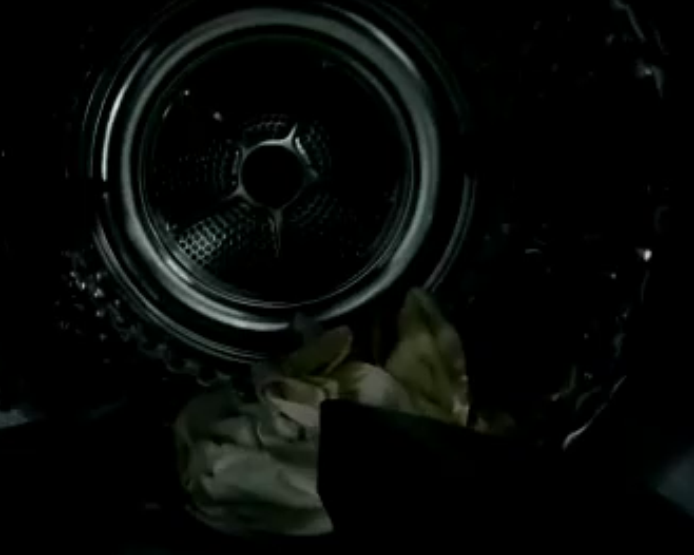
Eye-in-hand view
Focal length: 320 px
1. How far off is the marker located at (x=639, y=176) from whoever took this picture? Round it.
No marker in view, so I can't say.
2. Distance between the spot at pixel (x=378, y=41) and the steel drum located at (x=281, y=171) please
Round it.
10 inches
